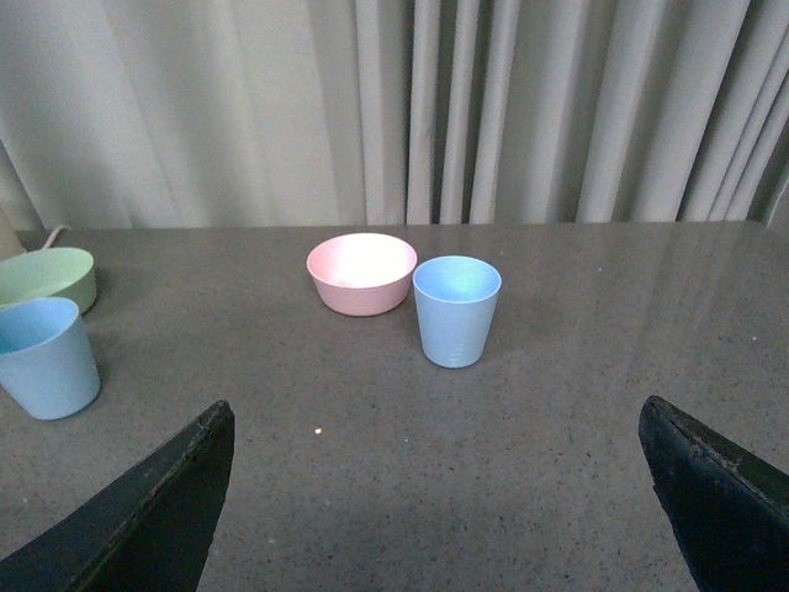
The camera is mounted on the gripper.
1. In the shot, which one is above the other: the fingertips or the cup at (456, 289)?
the cup at (456, 289)
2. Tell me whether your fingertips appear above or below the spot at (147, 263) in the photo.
below
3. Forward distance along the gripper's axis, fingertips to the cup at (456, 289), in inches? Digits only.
13.1
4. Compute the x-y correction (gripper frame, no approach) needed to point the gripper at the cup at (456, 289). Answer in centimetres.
4.9 to the right, 15.3 down
